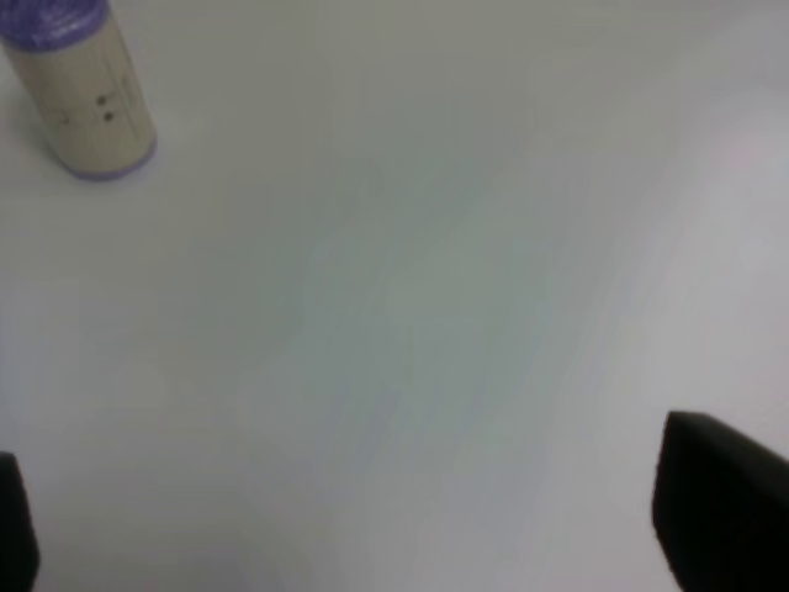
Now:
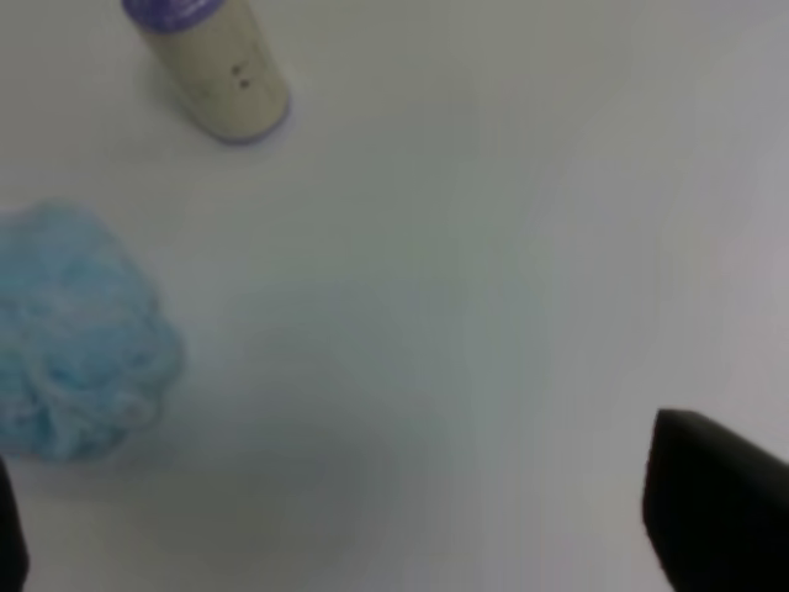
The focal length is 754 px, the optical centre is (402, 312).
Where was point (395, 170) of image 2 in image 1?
[254, 219]
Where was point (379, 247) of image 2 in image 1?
[232, 286]
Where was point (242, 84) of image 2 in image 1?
[106, 116]
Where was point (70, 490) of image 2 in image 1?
out of view
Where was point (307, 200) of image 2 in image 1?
[162, 239]
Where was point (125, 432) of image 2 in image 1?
out of view
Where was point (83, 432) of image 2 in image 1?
out of view
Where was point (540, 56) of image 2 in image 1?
[398, 134]
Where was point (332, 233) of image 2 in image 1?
[184, 271]
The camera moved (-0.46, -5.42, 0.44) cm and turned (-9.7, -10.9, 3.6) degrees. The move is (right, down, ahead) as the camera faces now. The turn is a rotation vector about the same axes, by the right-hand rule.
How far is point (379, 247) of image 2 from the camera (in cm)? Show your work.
Same point in image 1: (232, 286)
Lens distortion: small
Without the rotation = (232, 286) rotated by (9.7, 10.9, -3.6) degrees = (371, 164)
Shift in y = 164 - 247 = -83 px
Pixels from centre = 164 - 312 = -148 px
Depth = (focal length * move down - pixels from centre * move ahead) / shift = (754 * (-5.42) - (-148) * 0.44) / (-83) = (-4086.68 - (-65.12)) / (-83) = -4021.56 / (-83) = 48.5 cm
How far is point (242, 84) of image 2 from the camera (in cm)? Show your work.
Same point in image 1: (106, 116)
Lens distortion: small
Without the rotation = (106, 116) rotated by (9.7, 10.9, -3.6) degrees = (235, 3)
Shift in y = 3 - 84 = -81 px
Pixels from centre = 3 - 312 = -309 px
Depth = (focal length * move down - pixels from centre * move ahead) / shift = (754 * (-5.42) - (-309) * 0.44) / (-81) = (-4086.68 - (-135.96)) / (-81) = -3950.72 / (-81) = 48.8 cm
